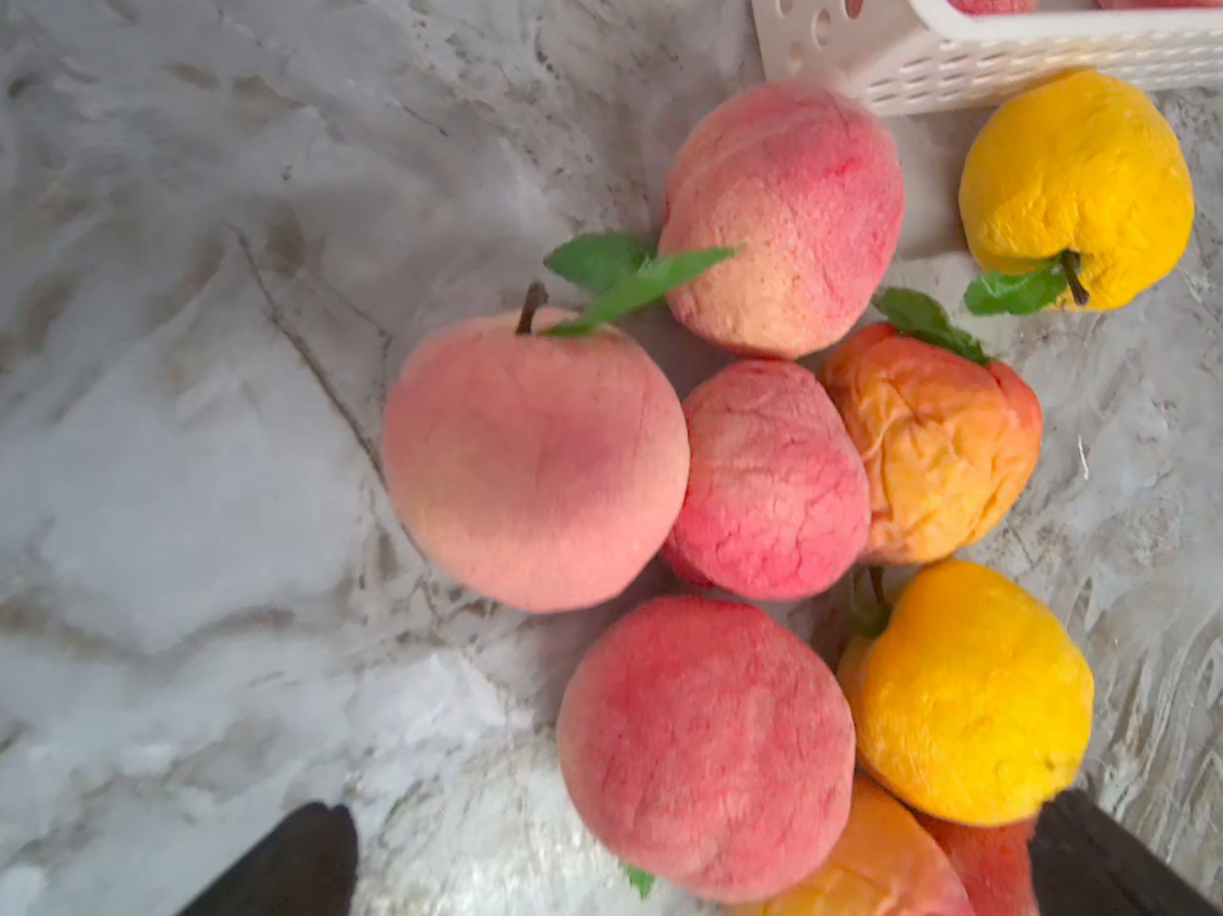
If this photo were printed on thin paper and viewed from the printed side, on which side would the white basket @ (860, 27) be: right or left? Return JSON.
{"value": "right"}

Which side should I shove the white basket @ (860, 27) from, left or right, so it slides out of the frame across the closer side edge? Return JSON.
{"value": "left"}

